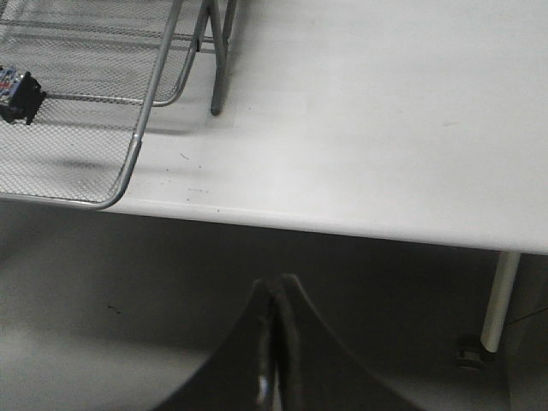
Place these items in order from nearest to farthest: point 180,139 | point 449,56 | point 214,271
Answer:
1. point 180,139
2. point 449,56
3. point 214,271

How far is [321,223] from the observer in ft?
1.29

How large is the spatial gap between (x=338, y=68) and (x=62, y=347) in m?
1.01

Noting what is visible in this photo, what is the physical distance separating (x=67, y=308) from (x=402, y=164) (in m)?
1.04

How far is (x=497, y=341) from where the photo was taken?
2.945 ft

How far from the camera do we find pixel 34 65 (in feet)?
1.58

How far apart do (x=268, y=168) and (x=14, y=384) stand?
102.1 cm

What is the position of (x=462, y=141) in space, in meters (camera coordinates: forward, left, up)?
(0.427, -0.192, 0.054)

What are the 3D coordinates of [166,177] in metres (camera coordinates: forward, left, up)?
(0.421, 0.104, 0.018)

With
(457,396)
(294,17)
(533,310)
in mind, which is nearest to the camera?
(294,17)

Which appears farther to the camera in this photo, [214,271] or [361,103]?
[214,271]

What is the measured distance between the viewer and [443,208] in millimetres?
395

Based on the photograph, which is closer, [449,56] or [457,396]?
[449,56]

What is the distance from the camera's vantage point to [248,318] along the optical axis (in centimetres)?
8.9

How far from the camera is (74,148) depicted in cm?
43.9

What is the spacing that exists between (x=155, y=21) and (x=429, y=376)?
3.123 feet

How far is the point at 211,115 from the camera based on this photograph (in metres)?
0.45

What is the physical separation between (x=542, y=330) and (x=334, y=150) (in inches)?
26.45

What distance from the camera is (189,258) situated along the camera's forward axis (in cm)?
116.0

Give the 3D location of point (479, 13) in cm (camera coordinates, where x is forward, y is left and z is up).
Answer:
(50.4, -24.6, 21.6)

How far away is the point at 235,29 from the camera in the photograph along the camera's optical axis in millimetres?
504

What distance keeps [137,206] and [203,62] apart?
18.7 cm

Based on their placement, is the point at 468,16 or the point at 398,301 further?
the point at 398,301
